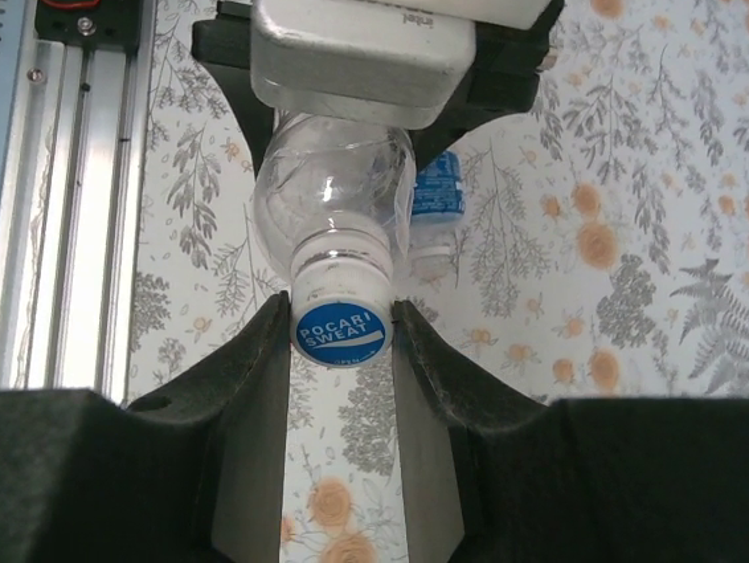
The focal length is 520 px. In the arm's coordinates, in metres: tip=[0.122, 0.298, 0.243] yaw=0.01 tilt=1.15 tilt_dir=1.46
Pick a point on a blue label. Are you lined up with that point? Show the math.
Blue label: at (340, 334)
Spot straight below the gripper: (264, 353)
Offset right in the picture ≈ -0.010 m (measured parallel to the ground, though from here the point appears right of the landing spot)
Offset up in the picture ≈ -0.010 m (measured parallel to the ground, though from here the point appears above the landing spot)
Picture right, in the arm's axes = (cos(yaw), sin(yaw)) = (cos(0.01), sin(0.01)) = (1.000, 0.010)
Picture up, in the arm's axes = (-sin(yaw), cos(yaw)) = (-0.010, 1.000)
Move = offset right × picture right + offset up × picture up = -0.010 × (1.000, 0.010) + (-0.010) × (-0.010, 1.000) = (-0.010, -0.010) m
Target = tip + move = (0.122, 0.298) + (-0.010, -0.010) = (0.112, 0.288) m
Length of the move = √((-0.010)² + (-0.010)²) = 0.014 m
Lined up (within 0.02 m)? 0.014 < 0.02, so yes
